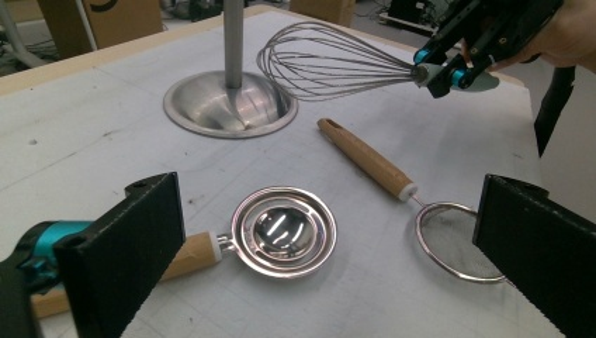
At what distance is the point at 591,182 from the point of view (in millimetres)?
1383

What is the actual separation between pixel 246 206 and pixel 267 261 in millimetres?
45

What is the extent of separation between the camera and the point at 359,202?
253 mm

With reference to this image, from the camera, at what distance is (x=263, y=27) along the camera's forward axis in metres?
0.55

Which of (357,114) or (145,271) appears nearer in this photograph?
(145,271)

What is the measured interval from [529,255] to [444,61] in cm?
29.5

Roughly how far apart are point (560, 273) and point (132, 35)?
198.2 centimetres

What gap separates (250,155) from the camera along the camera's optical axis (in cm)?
28.0

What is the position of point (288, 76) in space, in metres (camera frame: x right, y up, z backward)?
(-0.011, 0.124, -0.414)

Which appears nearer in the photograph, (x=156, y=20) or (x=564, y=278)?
(x=564, y=278)

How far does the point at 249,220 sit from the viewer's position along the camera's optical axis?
8.18 inches

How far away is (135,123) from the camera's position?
294mm

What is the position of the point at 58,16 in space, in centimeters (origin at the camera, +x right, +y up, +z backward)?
(-111.1, 70.6, -140.7)

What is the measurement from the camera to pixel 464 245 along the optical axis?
0.760 feet

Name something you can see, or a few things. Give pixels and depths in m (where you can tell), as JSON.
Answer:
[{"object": "mesh strainer", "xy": [453, 238]}, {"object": "wire whisk", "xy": [331, 64]}, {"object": "small steel slotted ladle", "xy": [284, 228], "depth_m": 0.204}]

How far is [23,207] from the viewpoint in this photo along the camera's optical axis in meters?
0.20

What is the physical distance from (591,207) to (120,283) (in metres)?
1.72

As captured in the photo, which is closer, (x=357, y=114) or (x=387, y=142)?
(x=387, y=142)
